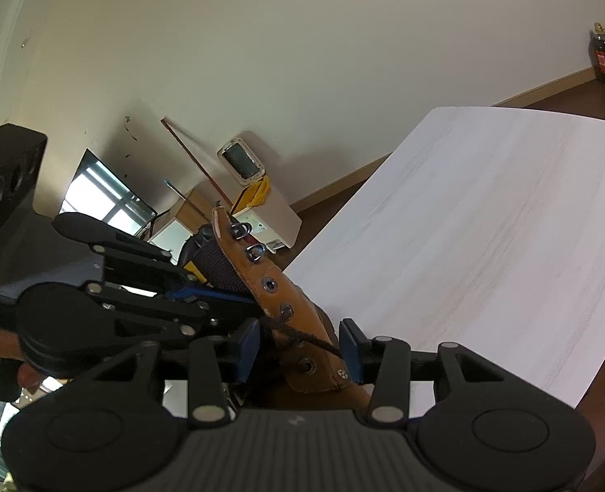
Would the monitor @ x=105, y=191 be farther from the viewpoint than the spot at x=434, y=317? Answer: yes
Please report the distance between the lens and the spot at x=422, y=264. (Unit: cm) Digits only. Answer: 32.1
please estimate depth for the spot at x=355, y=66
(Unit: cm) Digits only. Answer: 139.7
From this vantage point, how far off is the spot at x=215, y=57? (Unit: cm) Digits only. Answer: 143.0
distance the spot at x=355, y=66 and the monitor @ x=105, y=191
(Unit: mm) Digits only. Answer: 2005
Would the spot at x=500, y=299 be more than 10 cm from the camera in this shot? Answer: yes
